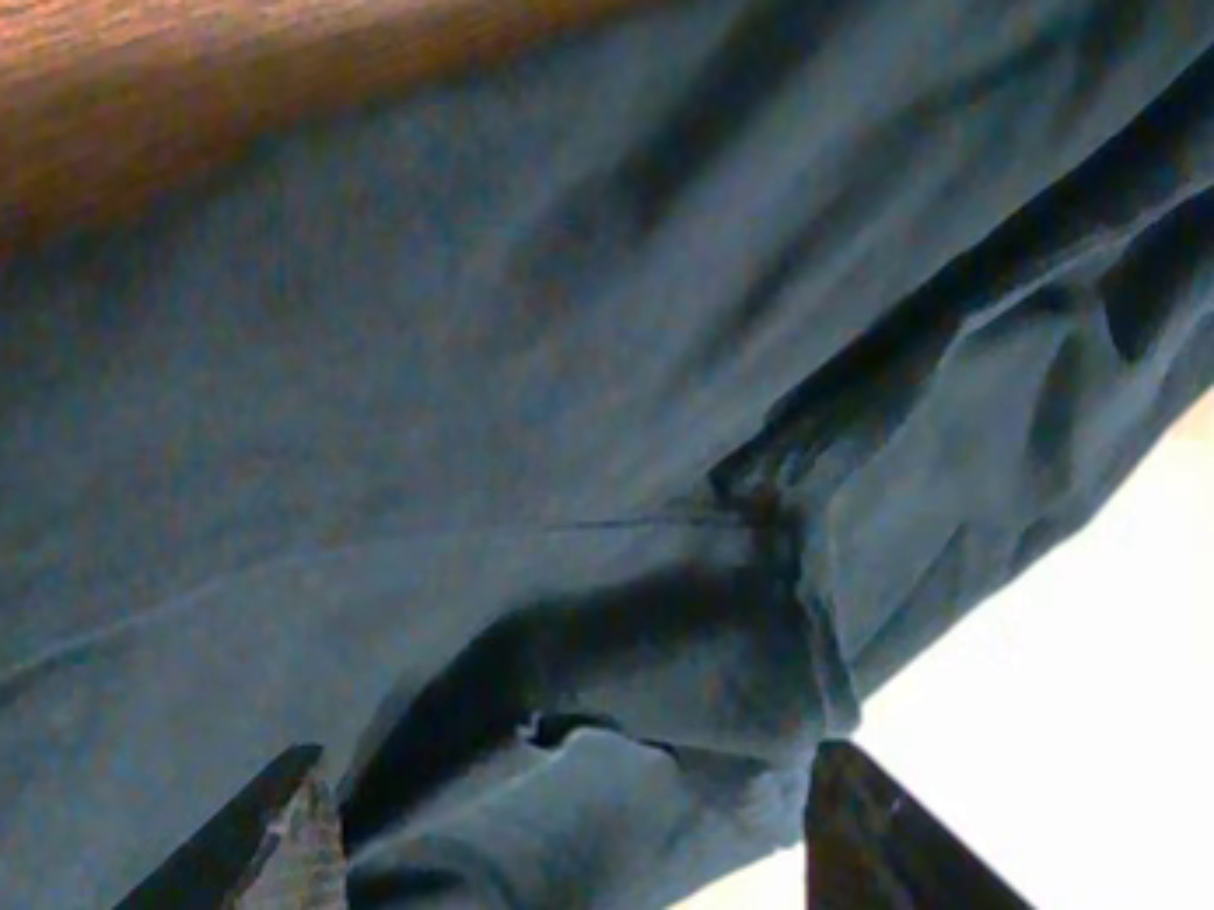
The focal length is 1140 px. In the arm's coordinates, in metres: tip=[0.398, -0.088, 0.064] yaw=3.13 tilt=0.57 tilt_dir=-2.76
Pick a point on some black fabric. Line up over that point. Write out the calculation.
Black fabric: pixel (481, 467)
Where the gripper would land: (297, 526)
Error right in the picture: about 0.028 m
Error up in the picture: about 0.004 m
Picture right, in the arm's axes = (cos(yaw), sin(yaw)) = (cos(3.13), sin(3.13)) = (-1.000, 0.012)
Picture up, in the arm's axes = (-sin(yaw), cos(yaw)) = (-0.012, -1.000)
Move = error right * picture right + error up * picture up = 0.028 * (-1.000, 0.012) + 0.004 * (-0.012, -1.000) = (-0.028, -0.004) m
New position = tip + move = (0.398, -0.088) + (-0.028, -0.004) = (0.370, -0.092) m
Distance to move = sqrt((-0.028)^2 + (-0.004)^2) = 0.028 m
Lined up before moving (within 0.02 m)? 0.028 >= 0.02, so no
